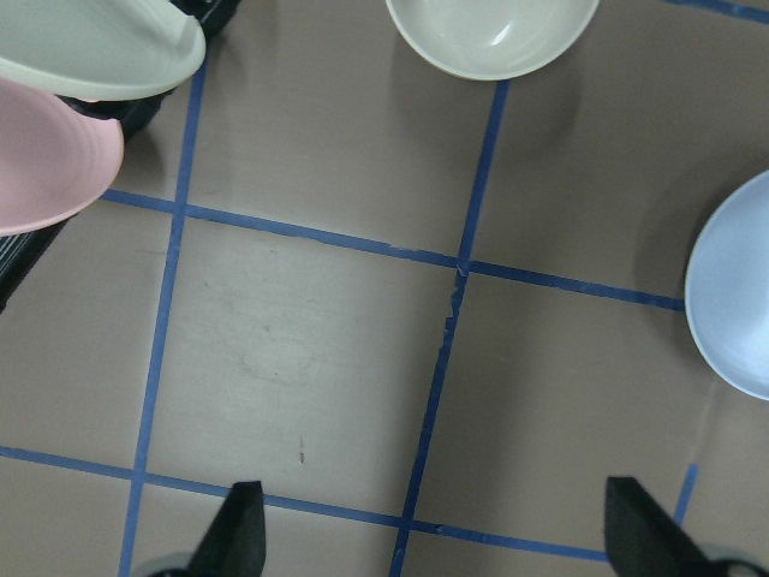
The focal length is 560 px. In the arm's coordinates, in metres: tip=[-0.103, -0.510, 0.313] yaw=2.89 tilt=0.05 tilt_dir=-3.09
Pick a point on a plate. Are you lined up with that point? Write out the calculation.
Plate: pixel (60, 155)
Going straight down, the gripper lands at: (388, 321)
Gap right in the image ≈ -0.242 m
Gap up in the image ≈ 0.137 m
Image right, in the arm's axes = (cos(yaw), sin(yaw)) = (cos(2.89), sin(2.89)) = (-0.969, 0.249)
Image up, in the arm's axes = (-sin(yaw), cos(yaw)) = (-0.249, -0.969)
Move = gap right × image right + gap up × image up = -0.242 × (-0.969, 0.249) + 0.137 × (-0.249, -0.969) = (0.200, -0.193) m
New position = tip + move = (-0.103, -0.510) + (0.200, -0.193) = (0.097, -0.703) m
Length of the move = √(0.200² + (-0.193)²) = 0.278 m
Lined up (within 0.02 m)? 0.278 ≥ 0.02, so no
